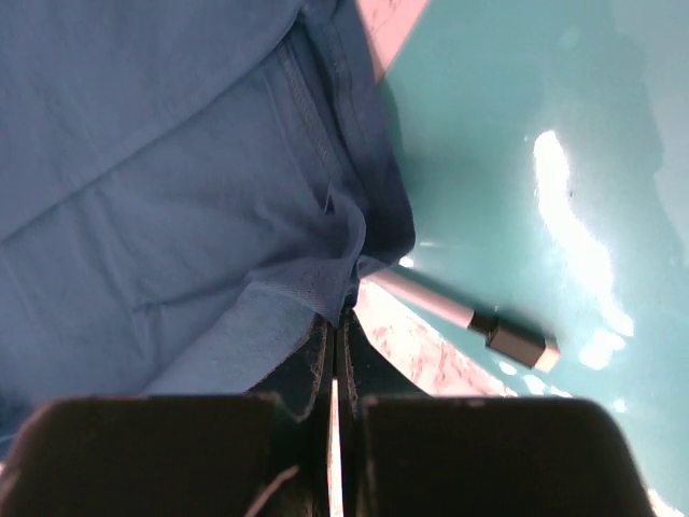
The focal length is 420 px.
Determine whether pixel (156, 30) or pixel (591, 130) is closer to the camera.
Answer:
Pixel (591, 130), by the look of it.
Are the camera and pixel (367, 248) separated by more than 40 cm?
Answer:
nope
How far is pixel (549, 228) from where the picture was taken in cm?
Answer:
Approximately 17.6 cm.
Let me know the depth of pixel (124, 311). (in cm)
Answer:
Pixel (124, 311) sits about 28.1 cm away.
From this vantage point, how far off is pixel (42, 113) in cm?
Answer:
Approximately 24.6 cm.
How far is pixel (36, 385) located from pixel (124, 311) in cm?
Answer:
~15.0 cm
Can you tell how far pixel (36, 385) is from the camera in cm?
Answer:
Depth: 35.1 cm.
